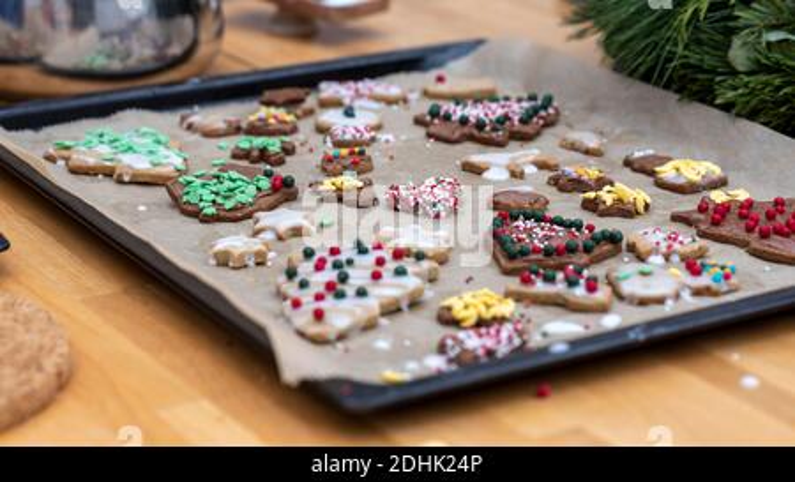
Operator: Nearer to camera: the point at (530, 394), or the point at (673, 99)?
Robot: the point at (530, 394)
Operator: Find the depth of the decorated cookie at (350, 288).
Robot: about 1135 mm
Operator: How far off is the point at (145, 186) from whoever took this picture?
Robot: about 1306 mm
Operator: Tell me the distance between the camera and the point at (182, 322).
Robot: about 1151 mm
